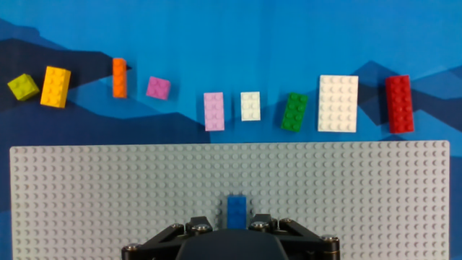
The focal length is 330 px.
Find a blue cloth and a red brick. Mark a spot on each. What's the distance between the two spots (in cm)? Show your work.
Blue cloth: at (216, 43), depth ≈ 28.6 cm
Red brick: at (398, 103), depth ≈ 27.9 cm
Gap in the image plane ≈ 16.5 cm
Depth gap = 28.6 - 27.9 = 0.7 cm
Distance = sqrt(gap in the image plane^2 + depth gap^2) = sqrt(16.5^2 + 0.7^2) = 16.5 cm
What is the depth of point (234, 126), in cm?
28.8
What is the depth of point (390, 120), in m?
0.285
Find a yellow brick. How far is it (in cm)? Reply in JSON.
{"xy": [55, 86], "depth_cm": 27.7}
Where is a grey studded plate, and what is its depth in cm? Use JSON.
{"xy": [375, 195], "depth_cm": 28.9}
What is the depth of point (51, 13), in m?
0.285
